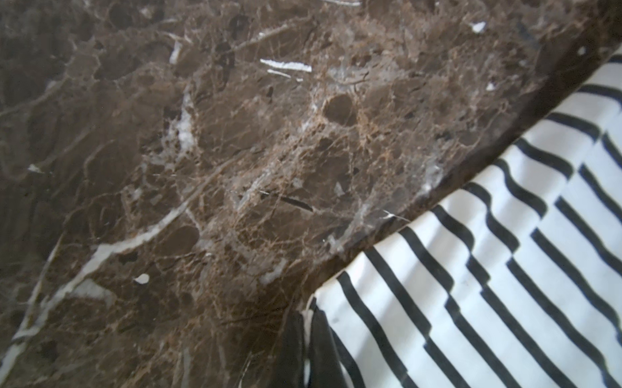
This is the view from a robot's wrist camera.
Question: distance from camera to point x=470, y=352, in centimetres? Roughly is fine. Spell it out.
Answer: eleven centimetres

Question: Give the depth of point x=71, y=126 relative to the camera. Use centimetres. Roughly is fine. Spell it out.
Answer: eleven centimetres

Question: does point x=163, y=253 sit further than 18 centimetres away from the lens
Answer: no

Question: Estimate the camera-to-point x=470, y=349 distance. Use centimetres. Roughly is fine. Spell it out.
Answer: eleven centimetres

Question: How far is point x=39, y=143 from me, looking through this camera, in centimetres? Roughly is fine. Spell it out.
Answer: eleven centimetres

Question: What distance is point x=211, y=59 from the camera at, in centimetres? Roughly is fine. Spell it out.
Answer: eleven centimetres

